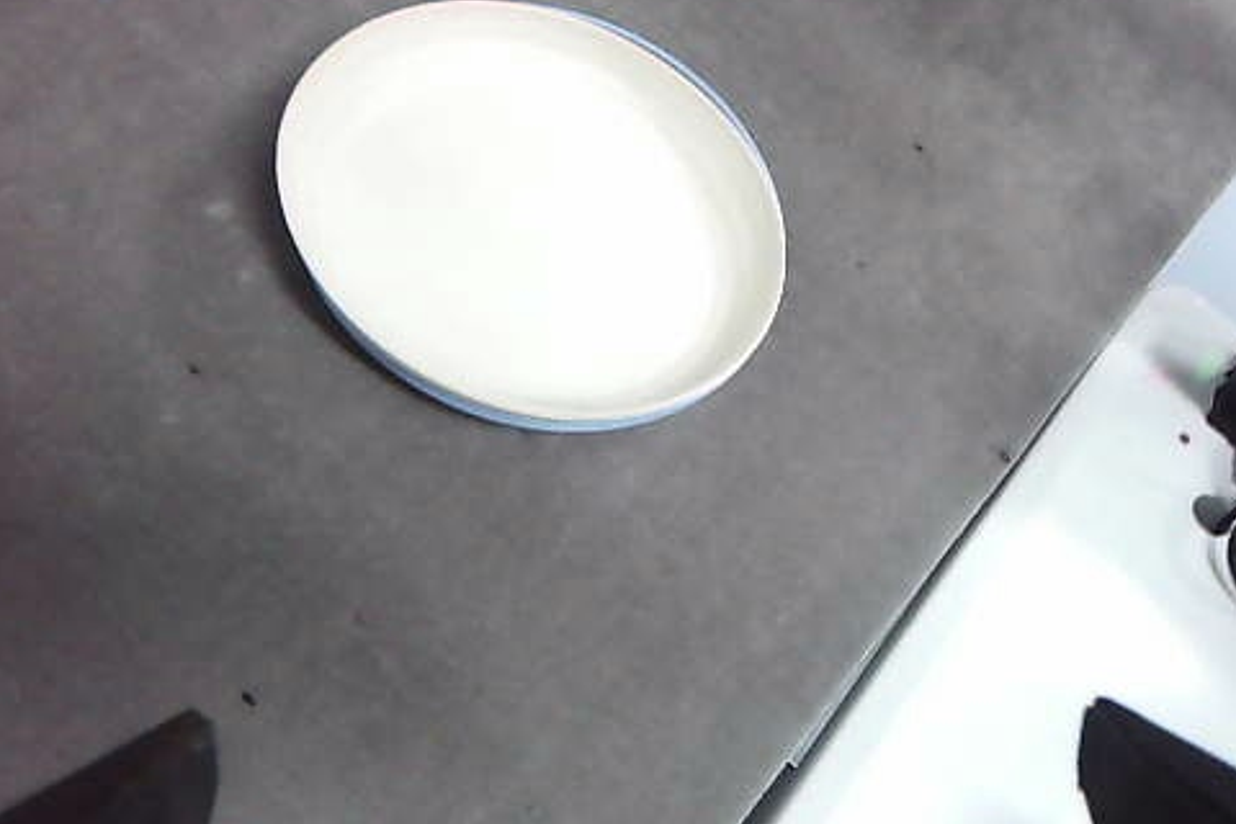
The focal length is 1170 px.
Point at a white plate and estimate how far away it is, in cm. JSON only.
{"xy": [534, 215], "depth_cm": 48.3}
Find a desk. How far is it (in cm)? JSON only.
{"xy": [65, 225], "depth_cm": 43.3}
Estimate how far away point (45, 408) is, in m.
0.404
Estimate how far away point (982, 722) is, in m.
0.460
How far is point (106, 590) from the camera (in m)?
0.387
